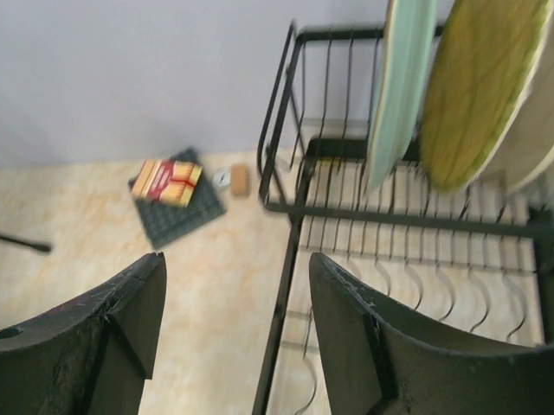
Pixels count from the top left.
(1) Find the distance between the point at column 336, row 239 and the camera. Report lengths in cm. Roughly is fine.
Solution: I'd estimate 53 cm.
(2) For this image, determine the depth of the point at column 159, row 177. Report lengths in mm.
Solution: Somewhere near 584 mm.
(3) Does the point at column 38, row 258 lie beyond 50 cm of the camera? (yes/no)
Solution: Yes.
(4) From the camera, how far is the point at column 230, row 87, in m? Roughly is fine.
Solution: Estimated at 0.52 m.
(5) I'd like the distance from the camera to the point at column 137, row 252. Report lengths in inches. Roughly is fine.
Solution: I'd say 23 in.
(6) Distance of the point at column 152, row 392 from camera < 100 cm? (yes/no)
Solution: Yes.
